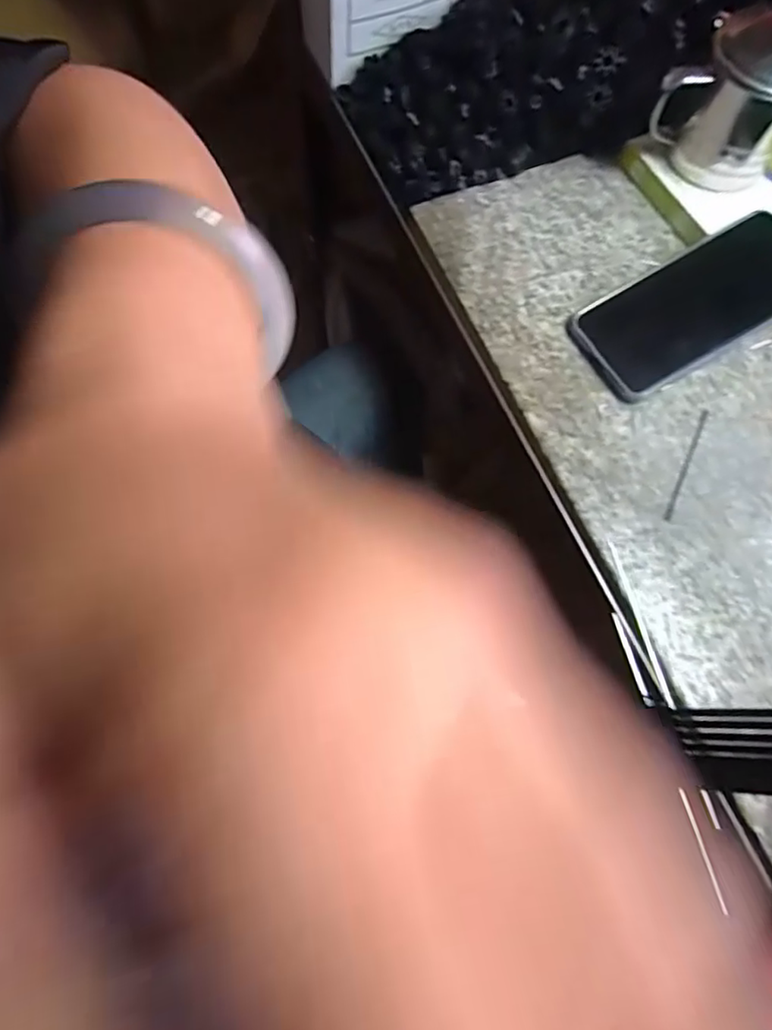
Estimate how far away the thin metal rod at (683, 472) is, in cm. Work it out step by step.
Opposite edges: (707, 409), (665, 521)
Physical span ≈ 7.7 cm
Apparent span = √((707 - 665)² + (521 - 409)²) = 120 px
Focal length ≈ 590 px
Depth = focal length · physical span / apparent span = 590 · 7.7 / 120 = 37.9 cm
